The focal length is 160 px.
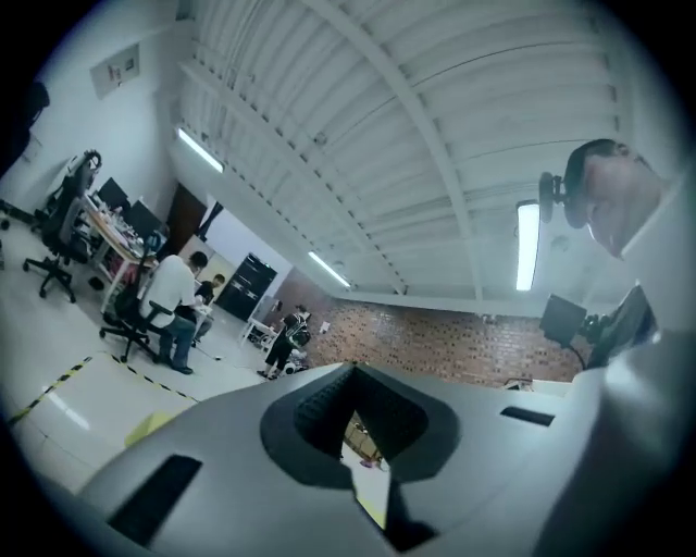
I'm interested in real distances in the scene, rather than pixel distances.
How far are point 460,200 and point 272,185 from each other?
2.996 m

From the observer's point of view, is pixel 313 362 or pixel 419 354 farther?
pixel 313 362

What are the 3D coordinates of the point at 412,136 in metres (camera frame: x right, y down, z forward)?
(0.572, -1.351, 1.217)

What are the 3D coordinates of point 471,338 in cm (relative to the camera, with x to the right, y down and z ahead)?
(184.3, 91.3, 215.2)

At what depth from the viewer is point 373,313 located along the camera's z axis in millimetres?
3755

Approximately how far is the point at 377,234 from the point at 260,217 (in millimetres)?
2737

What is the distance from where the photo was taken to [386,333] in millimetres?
3223

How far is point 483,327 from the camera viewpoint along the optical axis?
2120mm

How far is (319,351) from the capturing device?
4078mm

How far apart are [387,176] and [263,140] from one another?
167.0 centimetres

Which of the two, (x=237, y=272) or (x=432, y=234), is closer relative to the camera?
(x=432, y=234)

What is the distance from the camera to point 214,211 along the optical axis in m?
4.684

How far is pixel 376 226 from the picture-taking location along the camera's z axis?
8.170 ft

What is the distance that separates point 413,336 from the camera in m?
2.819

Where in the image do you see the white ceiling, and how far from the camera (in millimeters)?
(381,132), 1303 millimeters

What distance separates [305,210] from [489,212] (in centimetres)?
284.5

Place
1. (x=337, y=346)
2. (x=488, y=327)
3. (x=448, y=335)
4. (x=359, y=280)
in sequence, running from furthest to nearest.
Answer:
(x=359, y=280) > (x=337, y=346) > (x=448, y=335) > (x=488, y=327)

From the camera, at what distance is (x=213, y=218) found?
4.942 meters
